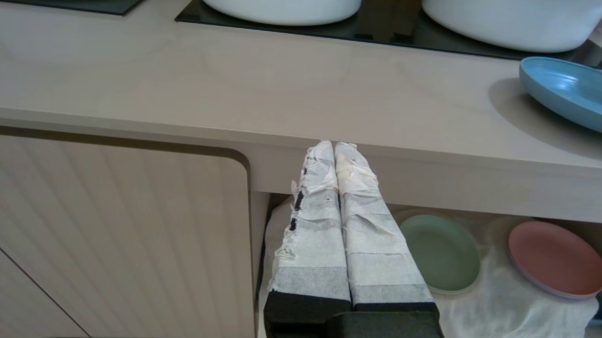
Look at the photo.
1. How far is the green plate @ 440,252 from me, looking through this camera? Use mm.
The green plate @ 440,252 is at a depth of 767mm.
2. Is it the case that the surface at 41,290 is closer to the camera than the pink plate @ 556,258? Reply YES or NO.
YES
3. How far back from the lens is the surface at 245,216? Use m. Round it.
The depth of the surface at 245,216 is 0.44m.
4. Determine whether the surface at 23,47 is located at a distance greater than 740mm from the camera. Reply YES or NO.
NO
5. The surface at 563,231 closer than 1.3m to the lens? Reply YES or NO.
YES
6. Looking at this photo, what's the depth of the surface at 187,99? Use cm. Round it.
The surface at 187,99 appears at a camera distance of 38cm.
